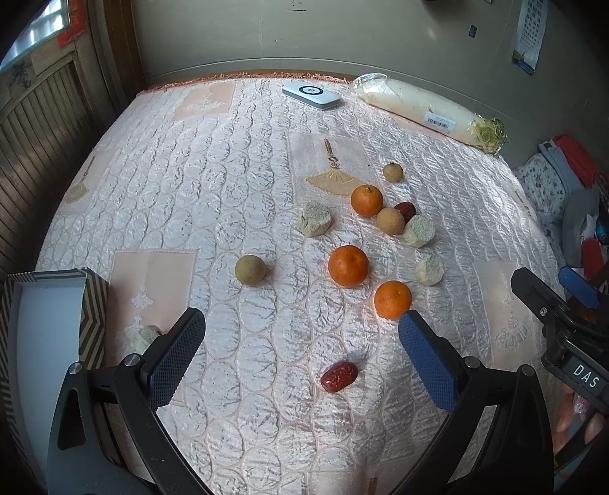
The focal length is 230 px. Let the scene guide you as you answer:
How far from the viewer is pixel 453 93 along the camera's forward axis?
58.2 cm

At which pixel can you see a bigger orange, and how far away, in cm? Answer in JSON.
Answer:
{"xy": [347, 265], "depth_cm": 17.9}

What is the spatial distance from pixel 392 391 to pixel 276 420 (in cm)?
9.5

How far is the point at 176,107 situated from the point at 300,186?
0.310 m

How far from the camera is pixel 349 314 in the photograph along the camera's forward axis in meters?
0.186

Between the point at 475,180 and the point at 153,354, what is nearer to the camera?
the point at 153,354

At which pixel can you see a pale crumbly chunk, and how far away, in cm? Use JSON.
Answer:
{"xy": [147, 337], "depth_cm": 13.8}

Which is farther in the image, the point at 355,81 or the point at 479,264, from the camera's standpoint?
the point at 355,81

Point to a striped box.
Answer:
(49, 301)

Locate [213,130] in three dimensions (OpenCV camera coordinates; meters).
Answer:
(-0.127, -0.173, 0.293)

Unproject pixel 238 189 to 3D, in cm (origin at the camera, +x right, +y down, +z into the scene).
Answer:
(-6.7, -6.4, 23.8)

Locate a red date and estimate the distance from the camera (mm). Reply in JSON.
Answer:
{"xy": [338, 376], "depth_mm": 149}

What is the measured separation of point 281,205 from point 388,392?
0.654 ft

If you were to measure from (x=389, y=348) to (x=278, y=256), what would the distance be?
0.125 metres

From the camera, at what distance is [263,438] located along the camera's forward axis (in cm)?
13.2

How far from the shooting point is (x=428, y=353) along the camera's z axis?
0.077m

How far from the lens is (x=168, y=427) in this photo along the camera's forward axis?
124mm

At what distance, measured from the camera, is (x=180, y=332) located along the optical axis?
0.084 m

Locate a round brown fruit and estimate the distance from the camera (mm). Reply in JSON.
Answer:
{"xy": [249, 270], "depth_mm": 177}

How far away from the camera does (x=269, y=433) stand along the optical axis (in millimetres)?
133

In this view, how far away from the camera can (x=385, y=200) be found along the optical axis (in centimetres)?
25.1

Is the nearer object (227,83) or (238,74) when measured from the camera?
(227,83)

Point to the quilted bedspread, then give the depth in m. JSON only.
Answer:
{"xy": [212, 182], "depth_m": 0.241}
